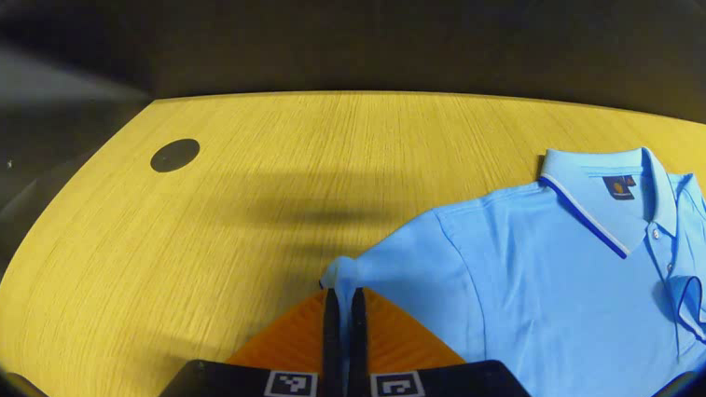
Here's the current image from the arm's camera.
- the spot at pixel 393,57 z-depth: 25.7 centimetres.
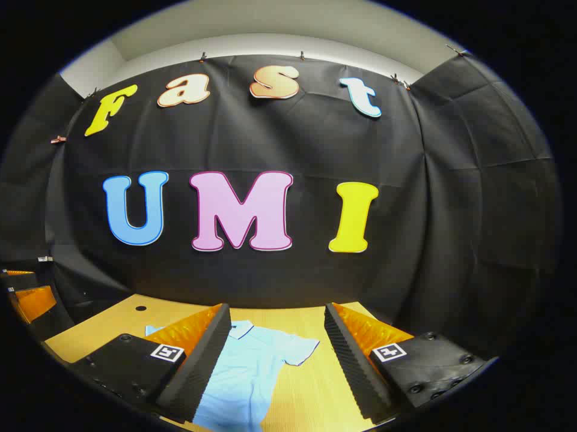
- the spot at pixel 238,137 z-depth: 63.1 centimetres.
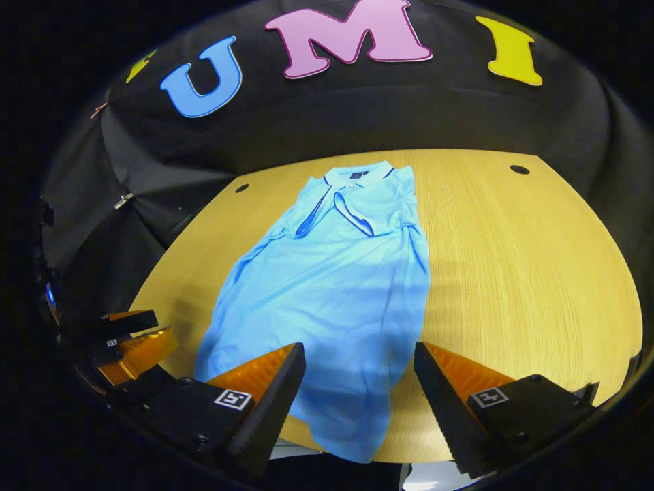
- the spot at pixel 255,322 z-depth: 27.9 centimetres.
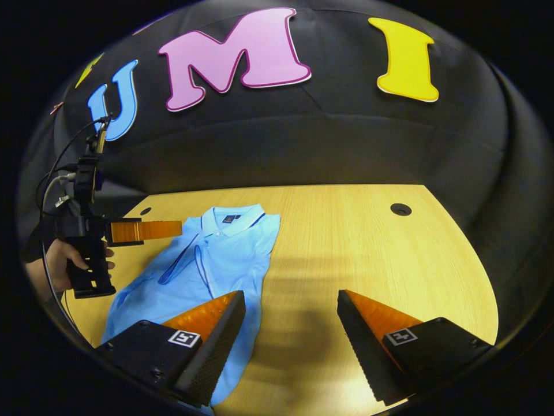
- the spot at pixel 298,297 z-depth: 24.5 centimetres.
